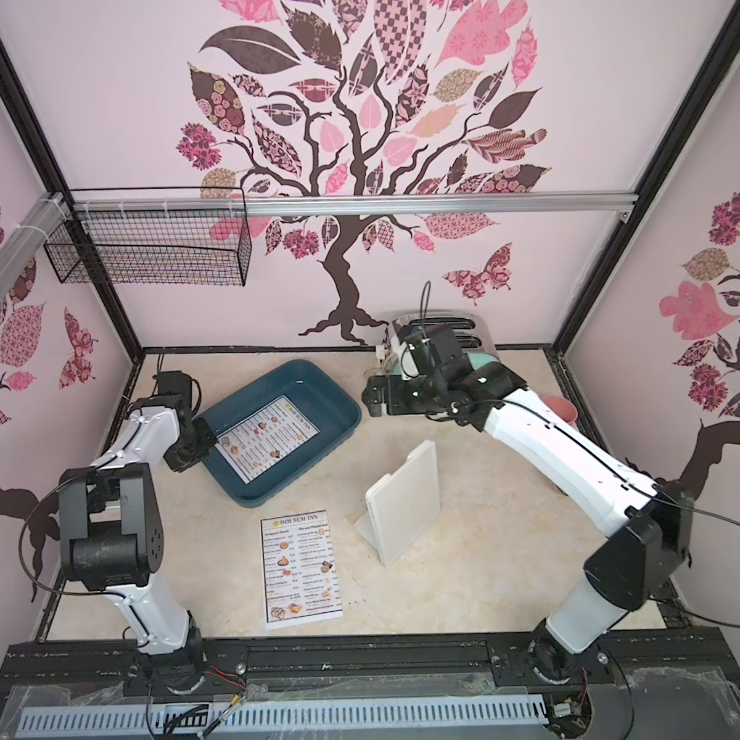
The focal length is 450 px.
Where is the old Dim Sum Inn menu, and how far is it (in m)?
(299, 563), 0.871 m
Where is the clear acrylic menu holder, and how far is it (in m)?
(402, 505), 0.766 m
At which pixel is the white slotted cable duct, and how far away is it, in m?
(534, 708), 0.719 m
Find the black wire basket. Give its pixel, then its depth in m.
(145, 237), 0.967 m
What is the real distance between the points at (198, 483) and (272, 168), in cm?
66.8
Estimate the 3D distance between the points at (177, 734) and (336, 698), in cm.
25.3
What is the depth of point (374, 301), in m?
1.186
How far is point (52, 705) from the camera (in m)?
0.720
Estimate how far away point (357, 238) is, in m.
1.044
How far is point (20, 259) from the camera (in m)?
0.776
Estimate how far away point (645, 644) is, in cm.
78.8
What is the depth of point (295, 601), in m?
0.820
